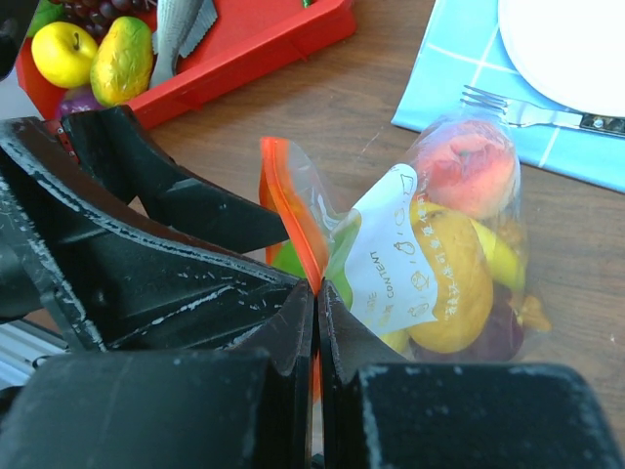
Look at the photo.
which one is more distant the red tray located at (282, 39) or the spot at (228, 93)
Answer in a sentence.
Of the two, the red tray located at (282, 39) and the spot at (228, 93), the farther is the spot at (228, 93).
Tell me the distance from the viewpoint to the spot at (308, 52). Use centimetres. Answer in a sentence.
Measured from the camera, the spot at (308, 52) is 40.5 centimetres away.
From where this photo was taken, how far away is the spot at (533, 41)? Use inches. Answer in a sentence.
The z-distance from the camera to the spot at (533, 41) is 12.9 inches.
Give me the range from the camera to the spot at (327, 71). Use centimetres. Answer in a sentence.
The distance from the camera to the spot at (327, 71) is 40.9 centimetres.
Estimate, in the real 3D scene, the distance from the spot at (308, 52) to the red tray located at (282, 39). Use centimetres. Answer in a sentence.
The Euclidean distance from the spot at (308, 52) to the red tray located at (282, 39) measures 6.0 centimetres.
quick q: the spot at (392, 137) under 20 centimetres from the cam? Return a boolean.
False
